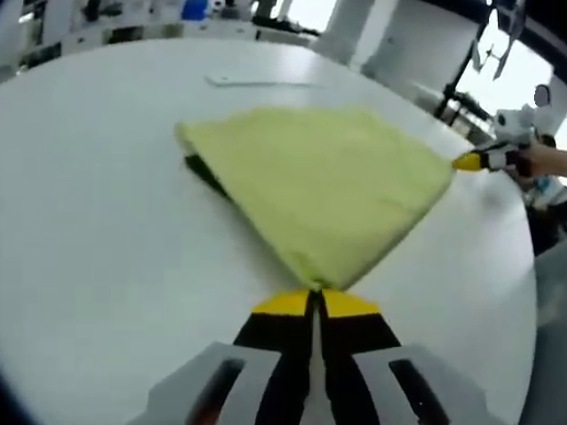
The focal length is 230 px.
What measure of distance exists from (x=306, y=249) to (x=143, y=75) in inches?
17.42

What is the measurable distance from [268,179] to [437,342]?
0.18 m

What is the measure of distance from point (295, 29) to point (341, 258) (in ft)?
9.97

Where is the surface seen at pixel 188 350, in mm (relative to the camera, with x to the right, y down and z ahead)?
(-51, 72, 99)

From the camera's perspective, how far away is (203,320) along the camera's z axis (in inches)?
4.47

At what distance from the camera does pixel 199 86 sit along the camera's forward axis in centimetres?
33.1

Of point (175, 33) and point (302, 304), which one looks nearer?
point (302, 304)

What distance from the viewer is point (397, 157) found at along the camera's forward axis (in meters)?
0.29

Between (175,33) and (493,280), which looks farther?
(175,33)

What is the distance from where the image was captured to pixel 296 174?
0.665 feet

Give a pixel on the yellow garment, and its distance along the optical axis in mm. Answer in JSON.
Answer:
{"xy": [321, 180], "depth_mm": 204}

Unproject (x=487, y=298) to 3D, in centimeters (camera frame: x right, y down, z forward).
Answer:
(19.7, 9.3, 15.5)

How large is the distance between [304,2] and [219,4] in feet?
6.71

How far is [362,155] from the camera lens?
26.2 cm

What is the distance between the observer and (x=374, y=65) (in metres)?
3.71

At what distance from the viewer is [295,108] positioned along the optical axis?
31.6 cm

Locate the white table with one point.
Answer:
(86,221)

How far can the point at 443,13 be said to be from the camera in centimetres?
241.7

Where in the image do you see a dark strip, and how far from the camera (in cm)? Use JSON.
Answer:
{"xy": [203, 170], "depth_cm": 19.4}
